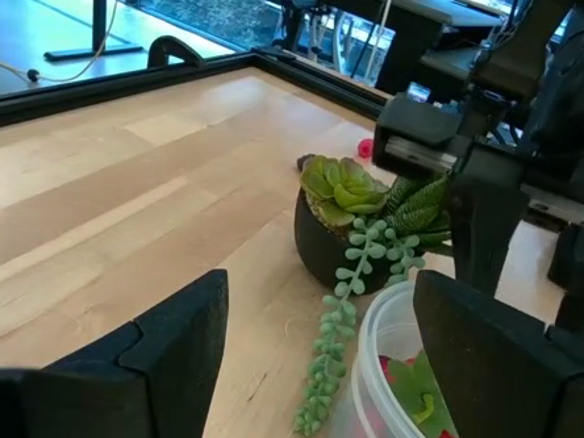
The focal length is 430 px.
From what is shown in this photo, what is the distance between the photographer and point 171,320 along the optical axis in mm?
76

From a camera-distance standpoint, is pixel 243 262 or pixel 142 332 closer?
pixel 142 332

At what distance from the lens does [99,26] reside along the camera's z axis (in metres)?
2.899

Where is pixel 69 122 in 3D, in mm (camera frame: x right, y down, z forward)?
(-219, -94, 406)

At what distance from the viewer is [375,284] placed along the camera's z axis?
0.291 meters

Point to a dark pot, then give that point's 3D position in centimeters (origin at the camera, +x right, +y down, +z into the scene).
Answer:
(322, 250), at (2.1, 2.2, 29.8)

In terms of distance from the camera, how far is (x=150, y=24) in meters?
3.659

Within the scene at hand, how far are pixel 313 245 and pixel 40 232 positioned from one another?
0.622 ft

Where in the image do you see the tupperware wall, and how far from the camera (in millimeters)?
(372, 354), 176 millimeters

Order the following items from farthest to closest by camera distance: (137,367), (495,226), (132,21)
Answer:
(132,21), (495,226), (137,367)

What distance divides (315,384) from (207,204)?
0.608 ft

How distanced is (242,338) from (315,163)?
13.2 centimetres

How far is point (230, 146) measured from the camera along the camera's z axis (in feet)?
1.529

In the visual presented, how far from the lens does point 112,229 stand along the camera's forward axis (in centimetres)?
30.8

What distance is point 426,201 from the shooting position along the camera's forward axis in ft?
0.890

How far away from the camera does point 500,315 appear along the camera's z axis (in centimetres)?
7.9

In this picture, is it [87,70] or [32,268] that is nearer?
[32,268]

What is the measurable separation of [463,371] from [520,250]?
0.441m

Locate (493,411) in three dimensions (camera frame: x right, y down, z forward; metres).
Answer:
(0.034, 0.033, 0.073)
